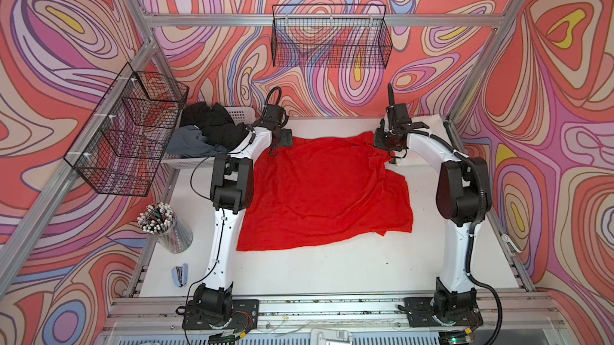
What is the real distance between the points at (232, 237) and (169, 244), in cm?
28.7
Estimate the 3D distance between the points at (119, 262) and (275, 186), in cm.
51.4
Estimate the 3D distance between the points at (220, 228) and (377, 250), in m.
0.496
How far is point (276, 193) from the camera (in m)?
0.992
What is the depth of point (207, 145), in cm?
102.0
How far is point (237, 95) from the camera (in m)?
1.197
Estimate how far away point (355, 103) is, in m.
1.237
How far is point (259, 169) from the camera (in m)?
1.068
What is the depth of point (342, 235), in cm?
89.4
